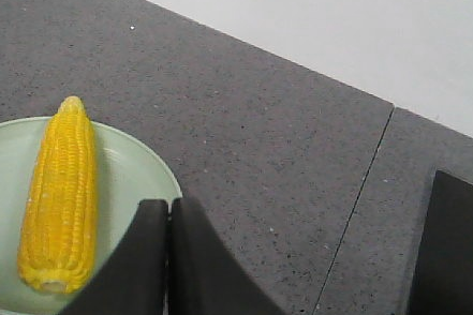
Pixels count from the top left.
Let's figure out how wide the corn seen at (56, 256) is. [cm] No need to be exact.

5

